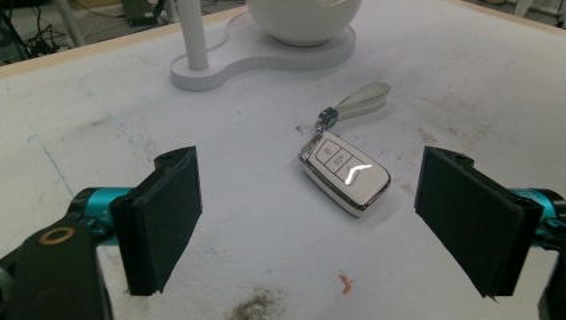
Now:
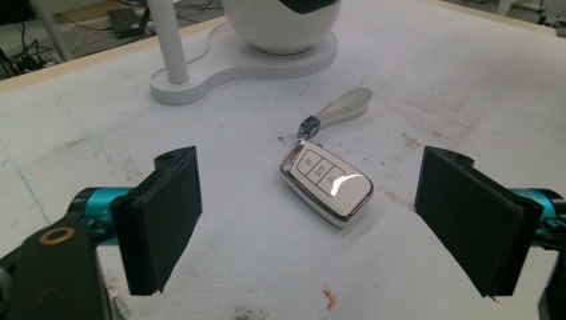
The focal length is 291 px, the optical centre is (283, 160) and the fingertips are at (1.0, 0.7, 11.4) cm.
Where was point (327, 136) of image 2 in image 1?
[344, 127]
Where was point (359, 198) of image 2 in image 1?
[376, 188]
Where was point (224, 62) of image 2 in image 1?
[243, 51]
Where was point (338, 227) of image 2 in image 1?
[354, 215]
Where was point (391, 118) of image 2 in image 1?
[408, 113]
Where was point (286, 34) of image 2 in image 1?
[306, 26]
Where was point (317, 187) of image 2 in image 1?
[335, 176]
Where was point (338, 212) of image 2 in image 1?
[355, 201]
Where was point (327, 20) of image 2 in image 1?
[347, 15]
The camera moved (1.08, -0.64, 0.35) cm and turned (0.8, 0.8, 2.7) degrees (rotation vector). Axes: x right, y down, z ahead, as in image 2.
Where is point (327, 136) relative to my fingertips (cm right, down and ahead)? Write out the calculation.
Same point in image 1: (344, 127)
Lens distortion: small
Corrected for the turn = (344, 127) rotated by (-0.8, -0.8, -2.7) degrees = (338, 128)
Shift in x = 338 - 327 = 11 px
Pixels from centre = 338 - 283 = 55 px
Depth = (focal length * move right - pixels from centre * move ahead) / shift = (291 * 1.08 - 55 * 0.35) / 11 = (314.28 - 19.25) / 11 = 295.03 / 11 = 26.8 cm
Right of the camera = (x - centre x) * depth / focal length = (327 - 283) * 26.8 / 291 = 4.1 cm
Down from the camera = (y - centre y) * depth / focal length = (136 - 160) * 26.8 / 291 = -2.2 cm
Offset = (right, down, depth) - fingertips = (4.1, -2.2, 26.8) - (1.0, 0.7, 11.4) = (3.1, -2.9, 15.4) cm
If I closed now, would that point be between the fingertips? no
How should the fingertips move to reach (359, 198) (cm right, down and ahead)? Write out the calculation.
Same point in image 1: (376, 188)
Lens distortion: small
Corrected for the turn = (376, 188) rotated by (-0.8, -0.8, -2.7) degrees = (373, 188)
Shift in x = 373 - 359 = 14 px
Pixels from centre = 373 - 283 = 90 px
Depth = (focal length * move right - pixels from centre * move ahead) / shift = (291 * 1.08 - 90 * 0.35) / 14 = (314.28 - 31.5) / 14 = 282.78 / 14 = 20.2 cm
Right of the camera = (x - centre x) * depth / focal length = (359 - 283) * 20.2 / 291 = 5.3 cm
Down from the camera = (y - centre y) * depth / focal length = (198 - 160) * 20.2 / 291 = 2.6 cm
Offset = (right, down, depth) - fingertips = (5.3, 2.6, 20.2) - (1.0, 0.7, 11.4) = (4.3, 1.9, 8.8) cm
If I closed now, would that point be between the fingertips? no
